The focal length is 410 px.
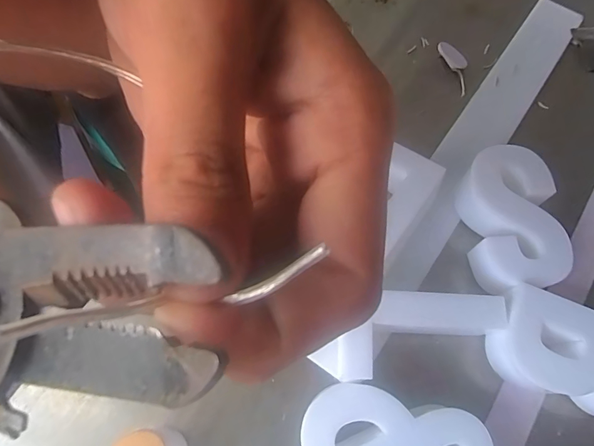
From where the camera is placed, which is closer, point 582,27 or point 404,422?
point 404,422

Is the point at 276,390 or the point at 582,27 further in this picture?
the point at 582,27

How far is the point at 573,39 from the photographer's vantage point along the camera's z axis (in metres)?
0.417

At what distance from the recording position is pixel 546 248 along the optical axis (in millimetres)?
285

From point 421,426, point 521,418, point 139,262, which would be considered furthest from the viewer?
point 521,418

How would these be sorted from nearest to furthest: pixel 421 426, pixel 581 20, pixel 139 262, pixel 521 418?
pixel 139 262 < pixel 421 426 < pixel 521 418 < pixel 581 20

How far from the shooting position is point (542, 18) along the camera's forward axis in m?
0.435

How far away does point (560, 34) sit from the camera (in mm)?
422

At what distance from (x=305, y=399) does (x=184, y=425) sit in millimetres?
82

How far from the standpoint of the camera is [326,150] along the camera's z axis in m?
0.087

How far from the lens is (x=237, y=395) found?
0.958 ft

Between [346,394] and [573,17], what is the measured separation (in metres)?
0.457

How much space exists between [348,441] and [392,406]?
0.032m

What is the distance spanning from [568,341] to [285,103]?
263 mm

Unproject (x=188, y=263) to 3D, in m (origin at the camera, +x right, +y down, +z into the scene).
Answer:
(-0.016, 0.006, 0.065)

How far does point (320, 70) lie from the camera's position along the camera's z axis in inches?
3.42

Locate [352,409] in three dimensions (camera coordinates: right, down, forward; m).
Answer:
(0.034, 0.112, 0.246)

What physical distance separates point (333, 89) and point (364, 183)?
2.1 centimetres

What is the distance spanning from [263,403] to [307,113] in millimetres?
251

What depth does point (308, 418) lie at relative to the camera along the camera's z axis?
250 mm

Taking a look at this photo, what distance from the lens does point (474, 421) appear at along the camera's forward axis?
0.786 ft

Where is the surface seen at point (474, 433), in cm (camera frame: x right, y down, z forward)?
(10.6, 12.5, 23.7)

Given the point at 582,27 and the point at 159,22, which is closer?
the point at 159,22
